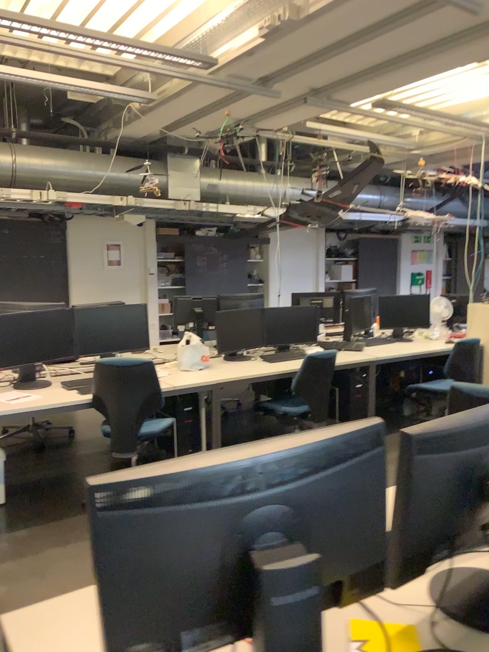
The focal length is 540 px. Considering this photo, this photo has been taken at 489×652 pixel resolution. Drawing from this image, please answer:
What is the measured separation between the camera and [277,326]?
16.1 ft

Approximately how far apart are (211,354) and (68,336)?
116 cm

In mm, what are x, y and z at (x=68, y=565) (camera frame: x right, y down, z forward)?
(-889, 1214, 2729)

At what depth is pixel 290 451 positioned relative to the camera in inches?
37.2

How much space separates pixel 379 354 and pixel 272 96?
2316 mm

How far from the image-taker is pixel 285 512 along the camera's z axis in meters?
0.92

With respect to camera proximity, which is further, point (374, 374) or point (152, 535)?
point (374, 374)

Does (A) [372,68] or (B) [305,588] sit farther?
(A) [372,68]

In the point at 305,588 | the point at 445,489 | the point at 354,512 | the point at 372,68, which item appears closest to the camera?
the point at 305,588

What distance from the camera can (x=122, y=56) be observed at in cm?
326

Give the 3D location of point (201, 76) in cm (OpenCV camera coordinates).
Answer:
(-31, -171, 375)

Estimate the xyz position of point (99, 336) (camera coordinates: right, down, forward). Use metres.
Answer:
(-1.07, 0.09, 3.96)

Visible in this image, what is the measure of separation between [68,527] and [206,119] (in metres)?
3.57

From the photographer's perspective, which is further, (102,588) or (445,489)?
(445,489)

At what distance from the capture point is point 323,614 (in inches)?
48.6

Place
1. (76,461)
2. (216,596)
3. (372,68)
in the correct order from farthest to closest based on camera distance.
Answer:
1. (76,461)
2. (372,68)
3. (216,596)

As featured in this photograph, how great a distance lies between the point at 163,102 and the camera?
4.36 meters

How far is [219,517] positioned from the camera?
2.87ft

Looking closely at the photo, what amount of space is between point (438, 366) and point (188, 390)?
2455 mm

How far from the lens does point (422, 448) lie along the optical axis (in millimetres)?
1137

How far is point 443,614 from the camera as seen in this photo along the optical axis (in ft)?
4.04

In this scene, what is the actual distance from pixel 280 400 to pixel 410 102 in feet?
8.45

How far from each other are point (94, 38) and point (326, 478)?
300 cm
